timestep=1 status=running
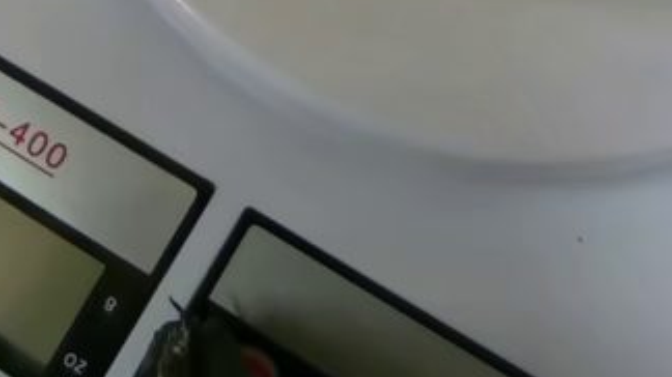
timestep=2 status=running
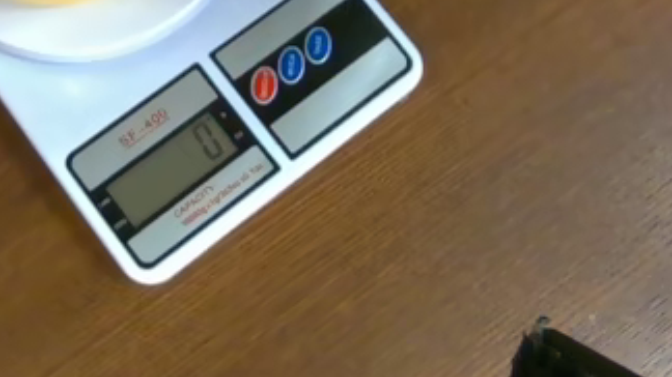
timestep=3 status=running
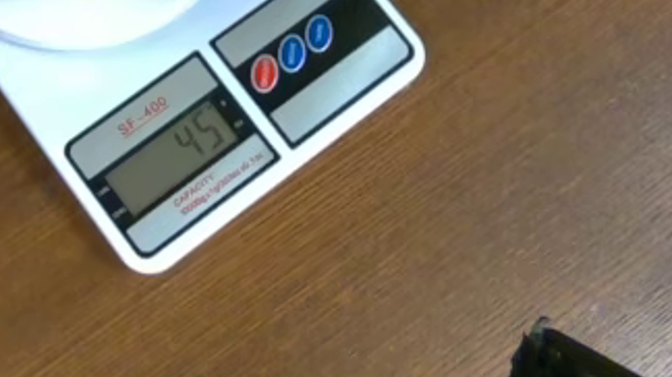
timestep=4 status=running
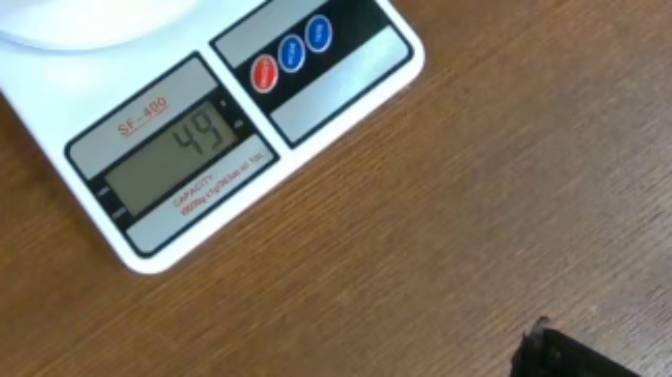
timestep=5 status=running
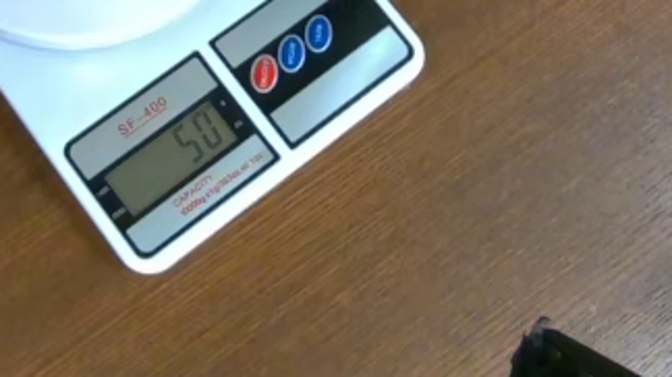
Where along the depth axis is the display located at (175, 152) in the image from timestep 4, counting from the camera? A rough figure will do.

26 centimeters

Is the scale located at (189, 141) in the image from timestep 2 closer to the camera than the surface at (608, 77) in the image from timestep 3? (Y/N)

Y

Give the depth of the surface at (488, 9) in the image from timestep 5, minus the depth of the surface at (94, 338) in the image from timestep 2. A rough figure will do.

5 centimeters

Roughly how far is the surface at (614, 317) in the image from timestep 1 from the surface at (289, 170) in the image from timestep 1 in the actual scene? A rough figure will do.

5 centimeters

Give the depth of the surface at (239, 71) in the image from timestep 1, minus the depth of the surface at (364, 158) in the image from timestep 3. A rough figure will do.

-20 centimeters

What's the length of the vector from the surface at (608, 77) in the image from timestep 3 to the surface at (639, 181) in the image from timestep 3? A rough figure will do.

5 centimeters

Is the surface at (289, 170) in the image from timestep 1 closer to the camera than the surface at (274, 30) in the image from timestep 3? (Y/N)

Y

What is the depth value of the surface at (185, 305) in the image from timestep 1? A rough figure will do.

10 centimeters

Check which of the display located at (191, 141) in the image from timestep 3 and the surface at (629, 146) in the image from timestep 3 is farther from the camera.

the surface at (629, 146) in the image from timestep 3

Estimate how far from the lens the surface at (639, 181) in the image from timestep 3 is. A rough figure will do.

31 centimeters

